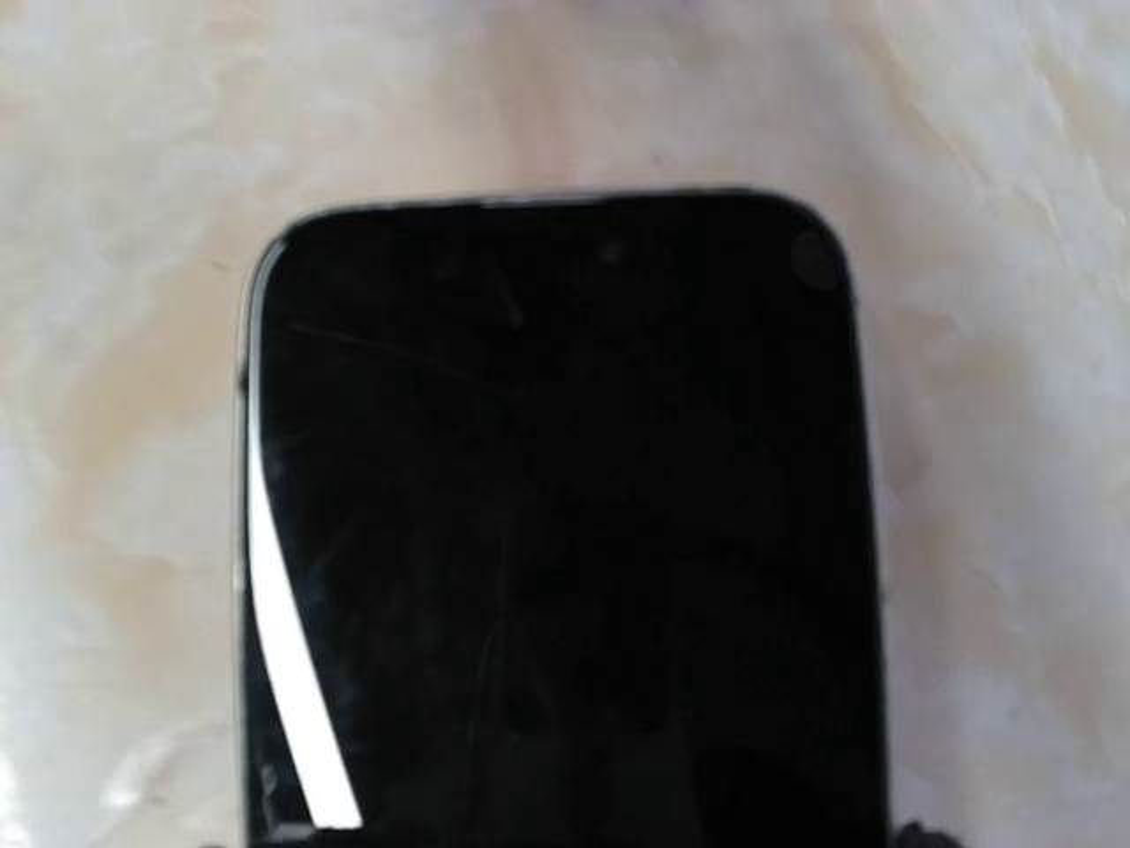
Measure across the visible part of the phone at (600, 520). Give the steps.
True size ≈ 6.9 cm
Edges: (244, 524), (871, 517)
Size in the image = √((871 - 244)² + (524 - 517)²) = 627 px
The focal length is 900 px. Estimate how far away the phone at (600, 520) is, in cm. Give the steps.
Depth = focal length × true size / size in the image = 900 × 6.9 / 627 = 9.9 cm
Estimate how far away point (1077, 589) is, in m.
0.158
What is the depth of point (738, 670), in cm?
9.2
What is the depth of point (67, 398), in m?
0.143
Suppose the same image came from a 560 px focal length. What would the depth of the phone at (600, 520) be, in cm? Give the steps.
Depth = focal length × true size / size in the image = 560 × 6.9 / 627 = 6.2 cm
